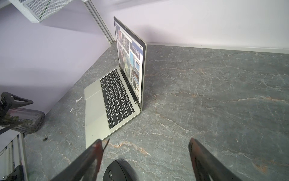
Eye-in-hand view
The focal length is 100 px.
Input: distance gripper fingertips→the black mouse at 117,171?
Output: 0.222 m
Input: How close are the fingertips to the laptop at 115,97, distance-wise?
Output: 0.347 m
